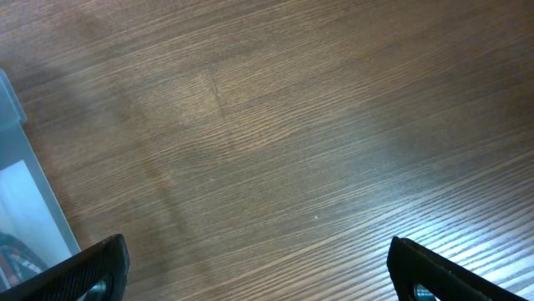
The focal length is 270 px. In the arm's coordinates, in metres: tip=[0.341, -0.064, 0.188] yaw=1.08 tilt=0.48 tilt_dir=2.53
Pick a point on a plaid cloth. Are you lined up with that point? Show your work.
Plaid cloth: at (22, 264)
Where the gripper would land: (253, 190)
Offset right in the image ≈ -0.235 m
Offset up in the image ≈ -0.077 m
Image right, in the arm's axes = (cos(yaw), sin(yaw)) = (cos(1.08), sin(1.08)) = (0.471, 0.882)
Image up, in the arm's axes = (-sin(yaw), cos(yaw)) = (-0.882, 0.471)
Move = offset right · image right + offset up · image up = -0.235 · (0.471, 0.882) + (-0.077) · (-0.882, 0.471) = (-0.043, -0.244) m
Target = tip + move = (0.341, -0.064) + (-0.043, -0.244) = (0.298, -0.308) m
Length of the move = √((-0.043)² + (-0.244)²) = 0.248 m
Lined up (within 0.02 m)? 0.248 ≥ 0.02, so no
